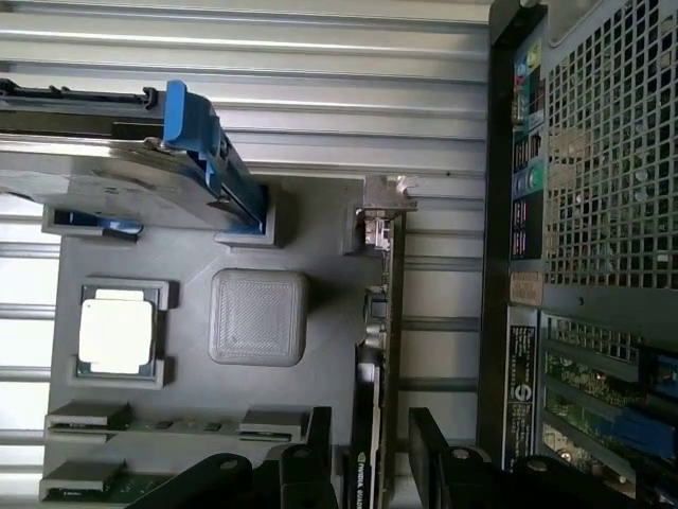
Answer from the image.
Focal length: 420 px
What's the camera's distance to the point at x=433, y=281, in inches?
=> 10.8 in
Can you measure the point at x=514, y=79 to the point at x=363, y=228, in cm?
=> 13.7 cm
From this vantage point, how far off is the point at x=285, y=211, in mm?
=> 265 mm
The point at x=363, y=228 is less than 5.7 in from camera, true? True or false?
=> false
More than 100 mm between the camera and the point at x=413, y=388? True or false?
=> true
